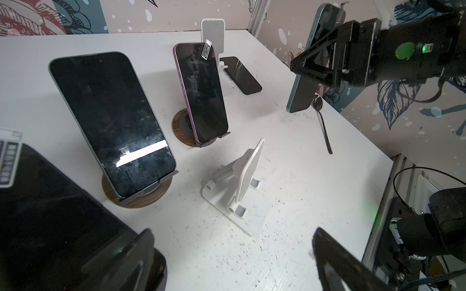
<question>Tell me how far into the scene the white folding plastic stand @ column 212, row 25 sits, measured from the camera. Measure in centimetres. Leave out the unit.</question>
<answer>35.7</answer>
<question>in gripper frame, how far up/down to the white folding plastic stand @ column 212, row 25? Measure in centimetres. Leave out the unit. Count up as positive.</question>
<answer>13.9</answer>
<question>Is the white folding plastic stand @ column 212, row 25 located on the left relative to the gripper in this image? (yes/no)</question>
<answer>Yes</answer>
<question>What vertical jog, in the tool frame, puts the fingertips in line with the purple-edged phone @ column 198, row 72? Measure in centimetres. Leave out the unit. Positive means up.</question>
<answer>6.4</answer>
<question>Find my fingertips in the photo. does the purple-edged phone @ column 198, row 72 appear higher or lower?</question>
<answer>Higher</answer>
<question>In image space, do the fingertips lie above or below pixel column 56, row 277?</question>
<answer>Above</answer>
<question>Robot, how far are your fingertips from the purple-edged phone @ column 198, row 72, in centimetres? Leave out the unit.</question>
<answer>23.2</answer>
